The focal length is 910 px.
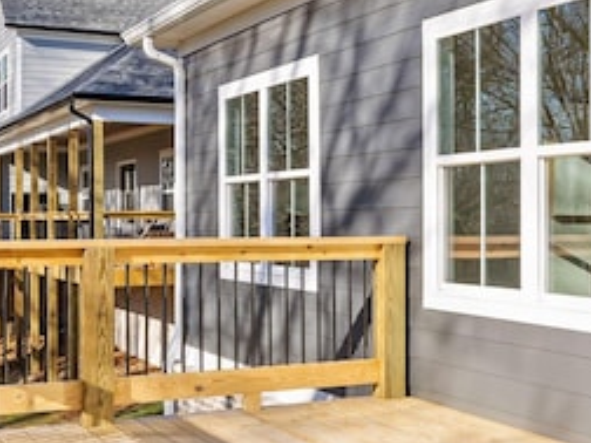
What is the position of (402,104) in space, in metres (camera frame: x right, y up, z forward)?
(0.60, 0.65, 5.05)

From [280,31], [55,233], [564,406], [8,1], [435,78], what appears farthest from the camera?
[8,1]

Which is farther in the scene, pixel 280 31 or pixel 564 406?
pixel 280 31

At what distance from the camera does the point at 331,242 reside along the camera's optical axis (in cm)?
484

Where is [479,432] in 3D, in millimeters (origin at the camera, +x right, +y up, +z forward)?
(854, -975, 4180)

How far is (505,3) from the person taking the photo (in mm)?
4197

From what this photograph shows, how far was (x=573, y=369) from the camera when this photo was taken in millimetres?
3862

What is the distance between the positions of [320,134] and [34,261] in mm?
2221

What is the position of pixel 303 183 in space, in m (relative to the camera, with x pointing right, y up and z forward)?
(0.06, 0.26, 6.19)

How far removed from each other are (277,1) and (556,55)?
297 centimetres

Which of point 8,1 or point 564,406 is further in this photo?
point 8,1

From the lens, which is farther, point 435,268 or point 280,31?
point 280,31

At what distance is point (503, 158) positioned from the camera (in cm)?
425

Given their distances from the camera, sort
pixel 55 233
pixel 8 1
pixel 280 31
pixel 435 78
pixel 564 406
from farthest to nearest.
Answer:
pixel 8 1, pixel 55 233, pixel 280 31, pixel 435 78, pixel 564 406

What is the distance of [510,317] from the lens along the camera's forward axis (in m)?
4.25

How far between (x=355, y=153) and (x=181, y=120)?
299 centimetres

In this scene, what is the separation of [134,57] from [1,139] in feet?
11.1

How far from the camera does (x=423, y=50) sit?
191 inches

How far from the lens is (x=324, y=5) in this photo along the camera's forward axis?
5889mm

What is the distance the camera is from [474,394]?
4.52m

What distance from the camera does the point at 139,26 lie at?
26.6 feet

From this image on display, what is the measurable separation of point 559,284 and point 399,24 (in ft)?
6.13

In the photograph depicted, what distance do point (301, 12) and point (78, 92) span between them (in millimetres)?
4610
